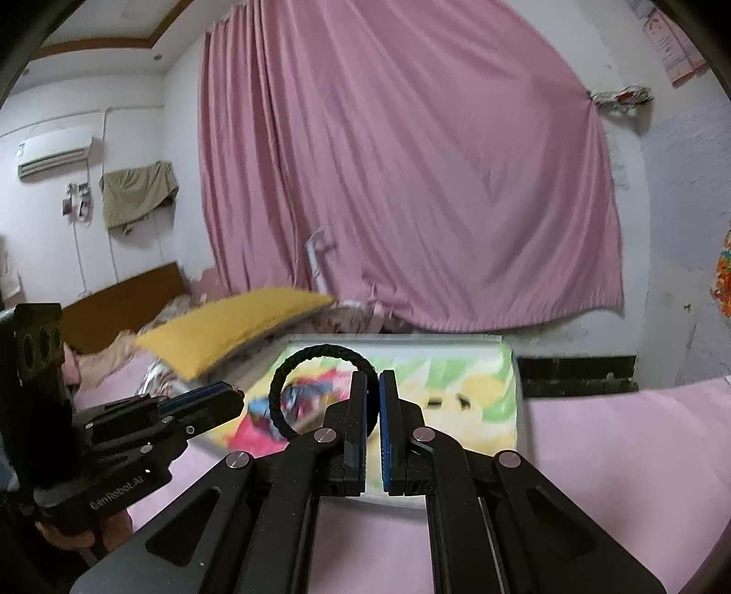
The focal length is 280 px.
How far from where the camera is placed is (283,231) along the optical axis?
1596 millimetres

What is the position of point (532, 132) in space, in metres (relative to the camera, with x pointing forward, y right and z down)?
(0.849, 0.684, -0.731)

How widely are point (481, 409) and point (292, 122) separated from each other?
5.417 ft

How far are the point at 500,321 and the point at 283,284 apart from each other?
128.5 centimetres

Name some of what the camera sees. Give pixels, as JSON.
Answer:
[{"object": "black braided hair tie", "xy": [297, 366]}]

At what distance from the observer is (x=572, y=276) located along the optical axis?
996 millimetres

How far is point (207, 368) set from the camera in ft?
1.78

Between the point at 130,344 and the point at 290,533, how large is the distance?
2.34m

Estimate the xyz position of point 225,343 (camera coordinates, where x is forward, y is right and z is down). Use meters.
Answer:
(0.618, -0.346, 0.085)

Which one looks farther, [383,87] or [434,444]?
[383,87]

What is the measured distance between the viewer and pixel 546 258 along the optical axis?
41.06 inches

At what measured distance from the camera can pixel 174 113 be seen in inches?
67.38

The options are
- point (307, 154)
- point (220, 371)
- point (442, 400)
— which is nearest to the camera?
point (442, 400)

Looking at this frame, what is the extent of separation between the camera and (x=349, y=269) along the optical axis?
1510 mm

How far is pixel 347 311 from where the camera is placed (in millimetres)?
1107

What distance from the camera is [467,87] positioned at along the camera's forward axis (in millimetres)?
874

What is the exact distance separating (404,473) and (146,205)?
2.86 metres

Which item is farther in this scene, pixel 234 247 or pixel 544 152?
pixel 234 247
